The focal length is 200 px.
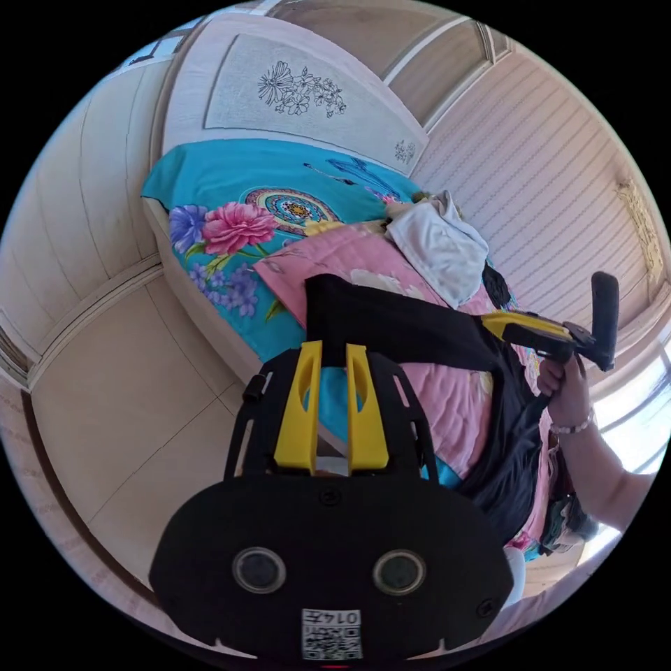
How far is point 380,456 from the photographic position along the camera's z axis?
0.202ft

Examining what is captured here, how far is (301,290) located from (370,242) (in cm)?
27.5

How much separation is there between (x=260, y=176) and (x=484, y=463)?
0.973 meters

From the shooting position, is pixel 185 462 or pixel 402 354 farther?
pixel 185 462

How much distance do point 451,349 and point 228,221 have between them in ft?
1.869

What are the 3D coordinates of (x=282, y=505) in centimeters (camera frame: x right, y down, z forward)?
(-1.6, 4.6, 4.2)

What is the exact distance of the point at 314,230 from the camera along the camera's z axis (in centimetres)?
42.4

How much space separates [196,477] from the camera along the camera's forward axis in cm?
62.3

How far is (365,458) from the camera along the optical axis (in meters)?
0.061

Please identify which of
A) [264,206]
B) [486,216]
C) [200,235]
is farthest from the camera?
[486,216]

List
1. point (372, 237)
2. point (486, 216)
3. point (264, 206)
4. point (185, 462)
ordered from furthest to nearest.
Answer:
point (486, 216) > point (185, 462) > point (372, 237) > point (264, 206)

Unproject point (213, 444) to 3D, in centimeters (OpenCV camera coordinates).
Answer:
(-58.2, 48.2, 73.1)

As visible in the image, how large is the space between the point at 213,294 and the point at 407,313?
39.1cm

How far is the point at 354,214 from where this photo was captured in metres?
0.584

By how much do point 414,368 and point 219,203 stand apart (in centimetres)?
57.2

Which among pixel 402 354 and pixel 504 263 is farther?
pixel 504 263

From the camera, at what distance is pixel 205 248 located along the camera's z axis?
32.8 centimetres

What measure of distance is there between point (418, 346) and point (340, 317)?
16.8cm

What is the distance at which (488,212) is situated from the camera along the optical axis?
1.300 metres

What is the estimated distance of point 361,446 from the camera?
65 mm

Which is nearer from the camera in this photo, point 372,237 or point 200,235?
point 200,235

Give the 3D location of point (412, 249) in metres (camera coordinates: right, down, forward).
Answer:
(0.216, -0.267, 0.515)

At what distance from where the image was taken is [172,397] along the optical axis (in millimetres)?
723
